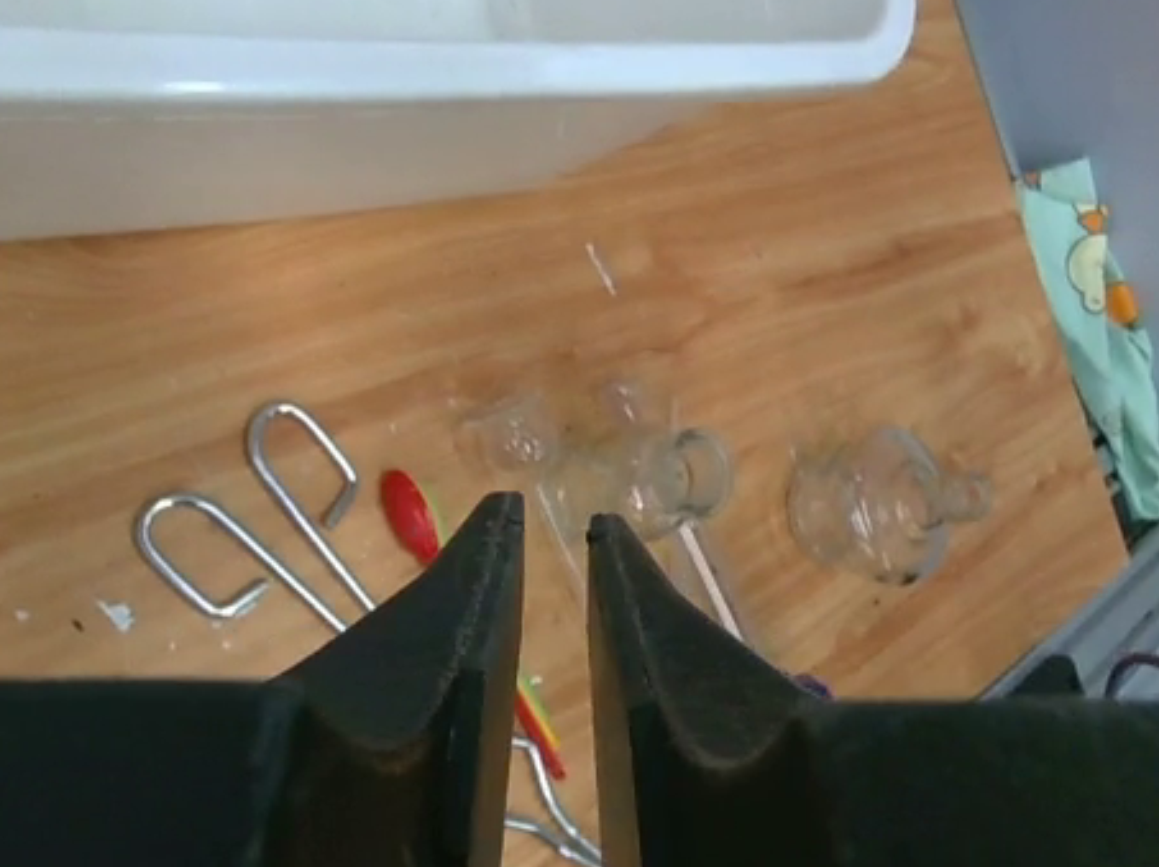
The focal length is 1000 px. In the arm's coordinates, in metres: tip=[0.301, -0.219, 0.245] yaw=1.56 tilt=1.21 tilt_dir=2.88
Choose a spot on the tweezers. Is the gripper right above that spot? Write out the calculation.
Tweezers: pixel (241, 538)
Going straight down, the gripper lands at: (181, 590)
Error right in the image ≈ 0.019 m
Error up in the image ≈ 0.020 m
Image right, in the arm's axes = (cos(yaw), sin(yaw)) = (cos(1.56), sin(1.56)) = (0.011, 1.000)
Image up, in the arm's axes = (-sin(yaw), cos(yaw)) = (-1.000, 0.011)
Move = error right × image right + error up × image up = 0.019 × (0.011, 1.000) + 0.020 × (-1.000, 0.011) = (-0.020, 0.019) m
Goal = tip + move = (0.301, -0.219) + (-0.020, 0.019) = (0.281, -0.200) m
Length of the move = √((-0.020)² + 0.019²) = 0.028 m
Lined up (within 0.02 m)? 0.028 ≥ 0.02, so no
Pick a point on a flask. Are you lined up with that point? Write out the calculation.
Flask: pixel (876, 502)
Going straight down, the gripper lands at: (181, 590)
Error right in the image ≈ 0.305 m
Error up in the image ≈ 0.058 m
Image right, in the arm's axes = (cos(yaw), sin(yaw)) = (cos(1.56), sin(1.56)) = (0.011, 1.000)
Image up, in the arm's axes = (-sin(yaw), cos(yaw)) = (-1.000, 0.011)
Move = error right × image right + error up × image up = 0.305 × (0.011, 1.000) + 0.058 × (-1.000, 0.011) = (-0.055, 0.306) m
Goal = tip + move = (0.301, -0.219) + (-0.055, 0.306) = (0.246, 0.087) m
Length of the move = √((-0.055)² + 0.306²) = 0.311 m
Lined up (within 0.02 m)? 0.311 ≥ 0.02, so no
